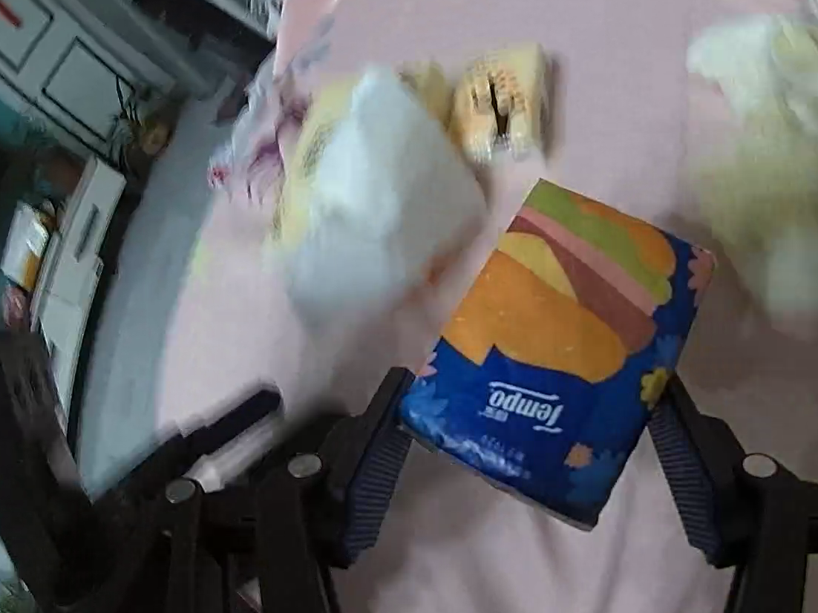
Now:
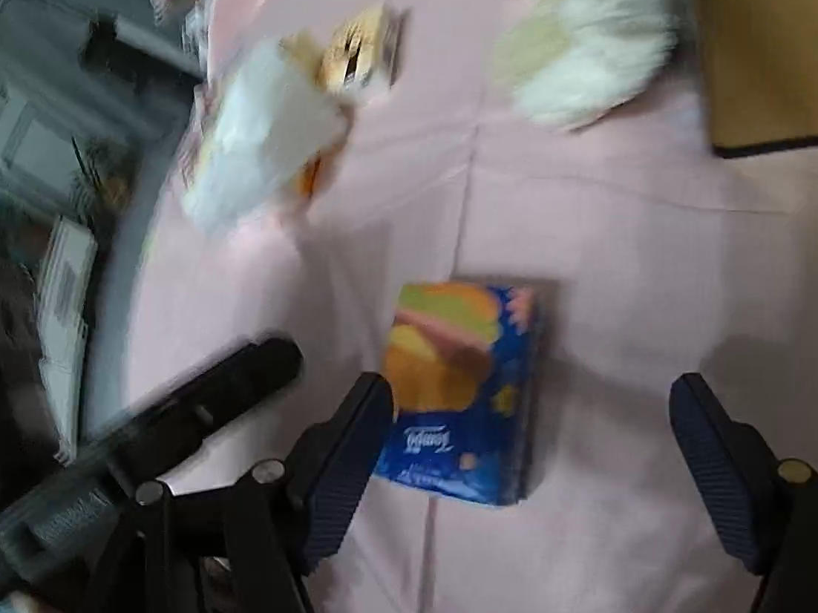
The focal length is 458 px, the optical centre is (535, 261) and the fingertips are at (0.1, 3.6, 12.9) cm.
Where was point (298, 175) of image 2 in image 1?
[426, 269]
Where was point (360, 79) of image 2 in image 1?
[514, 152]
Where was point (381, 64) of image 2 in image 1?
[537, 133]
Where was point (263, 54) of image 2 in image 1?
[382, 85]
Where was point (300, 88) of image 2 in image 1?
[437, 152]
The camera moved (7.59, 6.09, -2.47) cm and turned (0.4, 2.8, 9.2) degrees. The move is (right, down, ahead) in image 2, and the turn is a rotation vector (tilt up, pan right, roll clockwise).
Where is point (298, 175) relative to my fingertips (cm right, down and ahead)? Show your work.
Match in image 1: (426, 269)
Lens distortion: too large to triangulate
Depth ≈ 25.0 cm
Right of the camera ≈ -14.5 cm
Down from the camera ≈ -5.3 cm
Offset = (right, down, depth) − fingertips = (-14.5, -5.3, 25.0) − (0.1, 3.6, 12.9) = (-14.6, -8.9, 12.1) cm
Between the fingers? no
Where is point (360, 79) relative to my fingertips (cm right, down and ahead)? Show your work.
Match in image 1: (514, 152)
Lens distortion: too large to triangulate
Depth ≈ 25.4 cm
Right of the camera ≈ -10.9 cm
Down from the camera ≈ -11.3 cm
Offset = (right, down, depth) − fingertips = (-10.9, -11.3, 25.4) − (0.1, 3.6, 12.9) = (-11.0, -14.9, 12.5) cm
Between the fingers? no
